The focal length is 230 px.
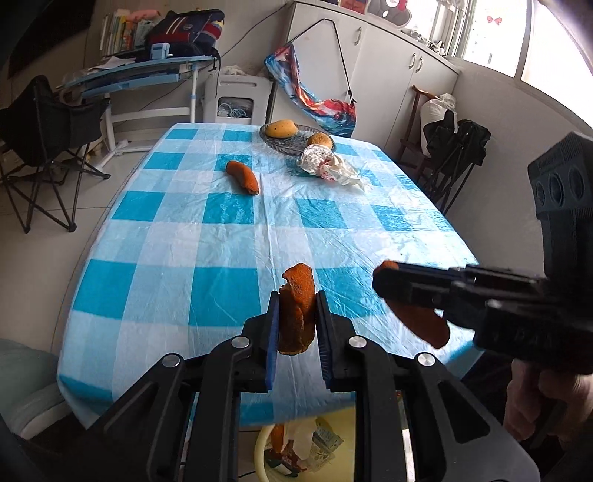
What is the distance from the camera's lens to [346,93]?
3.525 ft

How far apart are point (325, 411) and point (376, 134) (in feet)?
4.951

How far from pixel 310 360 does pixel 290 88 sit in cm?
120.7

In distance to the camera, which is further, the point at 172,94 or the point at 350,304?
the point at 172,94

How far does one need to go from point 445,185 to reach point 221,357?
1466 millimetres

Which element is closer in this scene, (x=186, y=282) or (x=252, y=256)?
(x=186, y=282)

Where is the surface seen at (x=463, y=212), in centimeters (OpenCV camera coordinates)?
(108.1, -18.0, 116.7)

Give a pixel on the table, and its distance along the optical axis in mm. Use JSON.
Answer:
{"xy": [178, 237], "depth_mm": 195}

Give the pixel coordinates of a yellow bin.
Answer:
[261, 451]

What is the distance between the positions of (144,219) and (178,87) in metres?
1.323

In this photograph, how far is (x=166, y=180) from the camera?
0.837 ft

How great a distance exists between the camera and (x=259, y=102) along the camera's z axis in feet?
3.464

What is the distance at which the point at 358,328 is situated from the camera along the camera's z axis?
0.168 m

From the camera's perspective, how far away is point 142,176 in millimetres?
249

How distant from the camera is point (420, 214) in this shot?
32.2 centimetres

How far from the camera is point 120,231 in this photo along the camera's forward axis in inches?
7.12

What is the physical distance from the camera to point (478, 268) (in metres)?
0.120

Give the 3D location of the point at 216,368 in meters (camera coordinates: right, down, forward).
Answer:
(-0.025, 0.041, 0.062)

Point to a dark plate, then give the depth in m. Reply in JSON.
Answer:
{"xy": [282, 143], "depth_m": 0.396}

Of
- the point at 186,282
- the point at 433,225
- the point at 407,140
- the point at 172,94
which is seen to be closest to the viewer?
the point at 186,282
